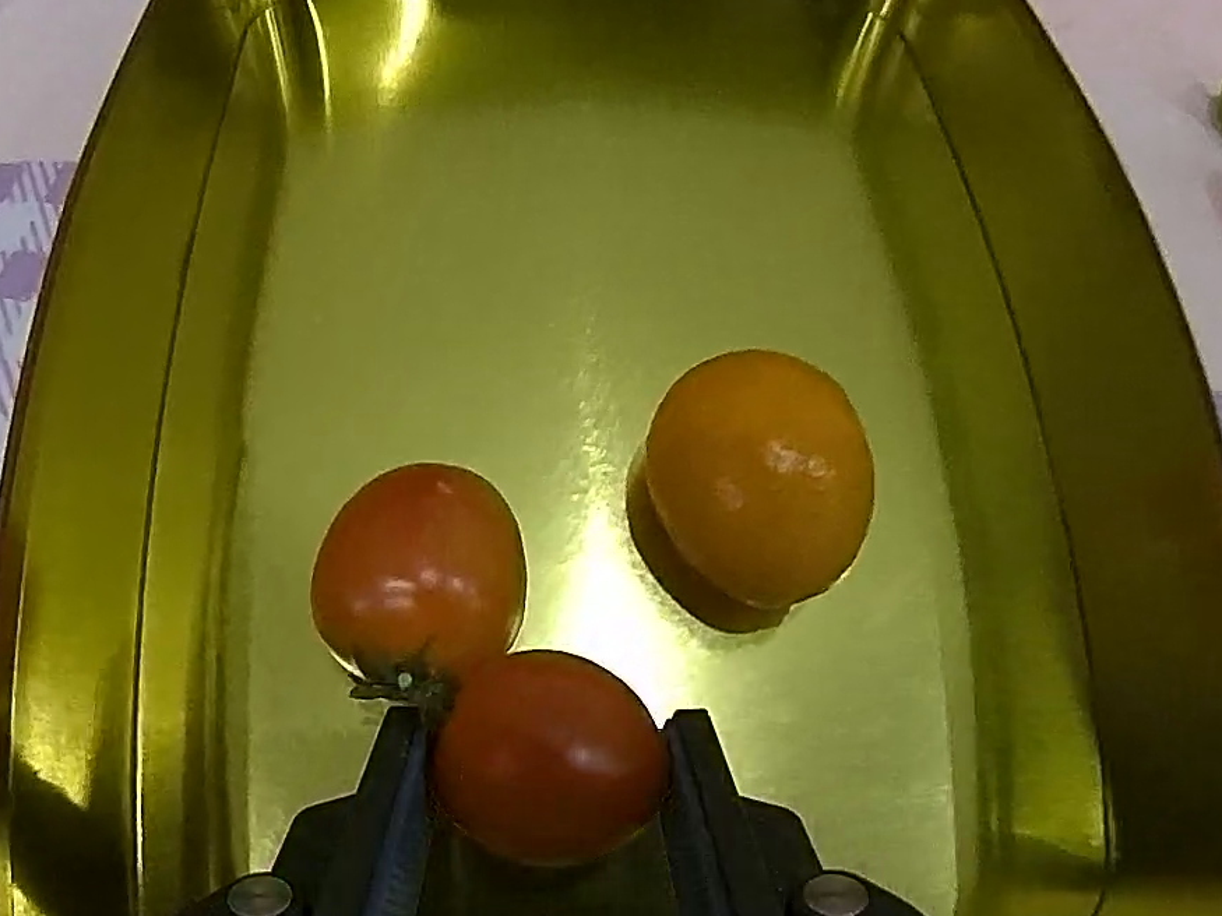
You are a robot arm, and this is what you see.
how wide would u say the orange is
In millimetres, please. 35 millimeters
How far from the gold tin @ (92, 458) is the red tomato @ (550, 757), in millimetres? 81 millimeters
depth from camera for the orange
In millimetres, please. 120 millimeters
